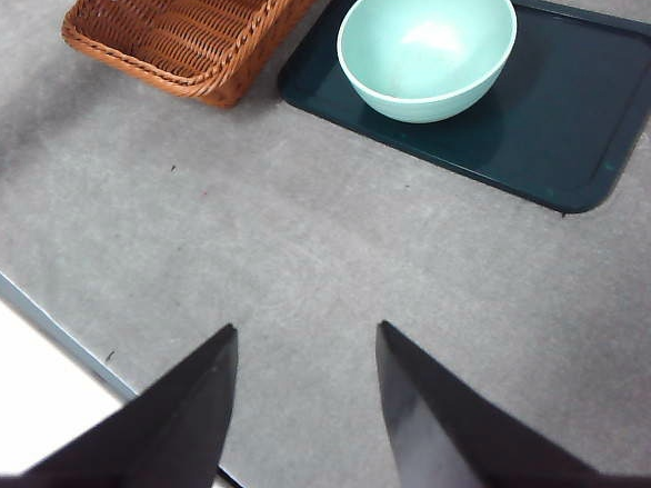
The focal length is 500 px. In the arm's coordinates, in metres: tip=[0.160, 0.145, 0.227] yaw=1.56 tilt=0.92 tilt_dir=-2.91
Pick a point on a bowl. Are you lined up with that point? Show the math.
Bowl: at (428, 45)
Spot straight below the gripper: (406, 434)
Offset right in the picture: about 0.046 m
Offset up in the picture: about 0.284 m
Picture right, in the arm's axes = (cos(yaw), sin(yaw)) = (cos(1.56), sin(1.56)) = (0.011, 1.000)
Picture up, in the arm's axes = (-sin(yaw), cos(yaw)) = (-1.000, 0.011)
Move = offset right * picture right + offset up * picture up = 0.046 * (0.011, 1.000) + 0.284 * (-1.000, 0.011) = (-0.283, 0.049) m
Target = tip + move = (0.160, 0.145) + (-0.283, 0.049) = (-0.123, 0.194) m
Length of the move = sqrt((-0.283)^2 + 0.049^2) = 0.287 m
Lined up (within 0.02 m)? 0.287 >= 0.02, so no
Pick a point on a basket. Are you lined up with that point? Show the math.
Basket: at (179, 32)
Spot straight below the gripper: (406, 434)
Offset right in the picture: about -0.181 m
Offset up in the picture: about 0.359 m
Picture right, in the arm's axes = (cos(yaw), sin(yaw)) = (cos(1.56), sin(1.56)) = (0.011, 1.000)
Picture up, in the arm's axes = (-sin(yaw), cos(yaw)) = (-1.000, 0.011)
Move = offset right * picture right + offset up * picture up = -0.181 * (0.011, 1.000) + 0.359 * (-1.000, 0.011) = (-0.361, -0.177) m
Target = tip + move = (0.160, 0.145) + (-0.361, -0.177) = (-0.201, -0.032) m
Length of the move = sqrt((-0.361)^2 + (-0.177)^2) = 0.402 m
Lined up (within 0.02 m)? 0.402 >= 0.02, so no
